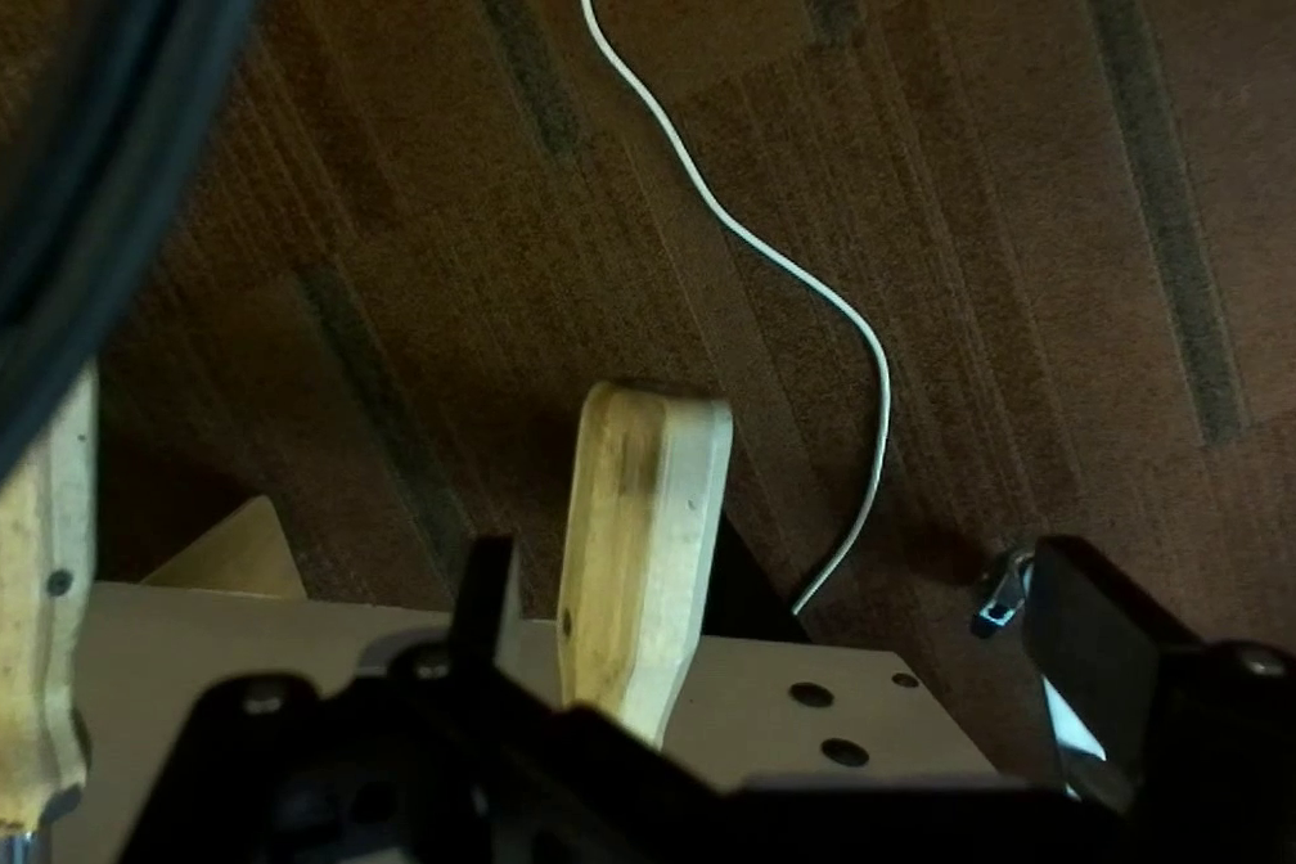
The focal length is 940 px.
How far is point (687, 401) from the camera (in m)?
0.215
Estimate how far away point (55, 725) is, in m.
0.232
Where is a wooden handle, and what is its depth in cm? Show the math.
Location: (653, 435)
Edge pixels: (564, 553), (709, 575)
Apparent size = √((709 − 564)² + (575 − 553)²) = 147 px
Physical size ≈ 3.5 cm
Distance from the camera = focal length × physical size ÷ apparent size = 940 × 3.5 ÷ 147 = 22.4 cm
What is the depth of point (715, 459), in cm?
21.8
